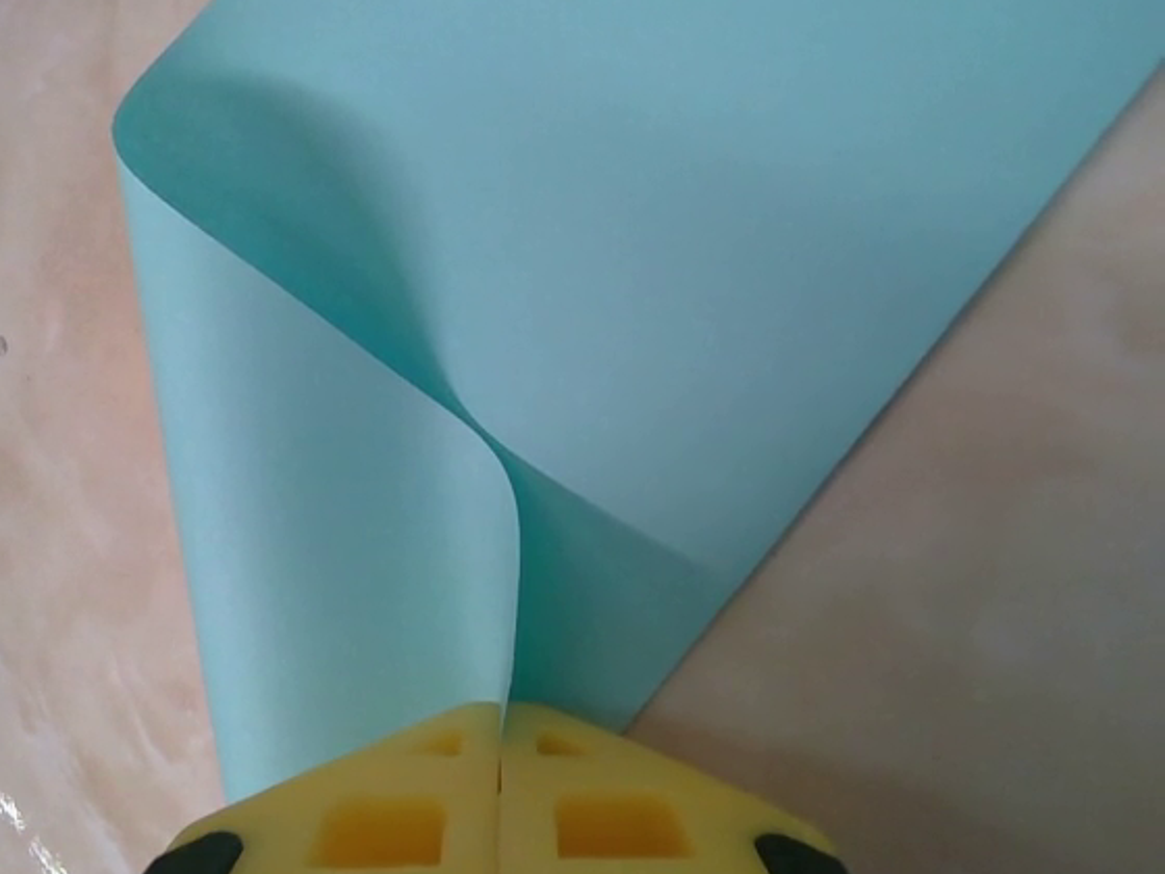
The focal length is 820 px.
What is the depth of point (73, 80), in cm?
13.3
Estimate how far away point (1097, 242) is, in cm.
6.7
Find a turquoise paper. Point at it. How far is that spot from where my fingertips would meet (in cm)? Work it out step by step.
Where the fingertips would meet: pixel (505, 744), depth ≈ 9.3 cm
Turquoise paper: pixel (548, 240), depth ≈ 8.6 cm
Ahead = object depth - fingertip depth = 8.6 - 9.3 = -0.7 cm
Right of the fingertips ≈ 0.4 cm
Down from the fingertips ≈ -5.6 cm
Distance = sqrt(ahead^2 + right^2 + down^2) = sqrt((-0.7)^2 + 0.4^2 + (-5.6)^2) = 5.7 cm
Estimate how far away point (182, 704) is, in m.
0.124
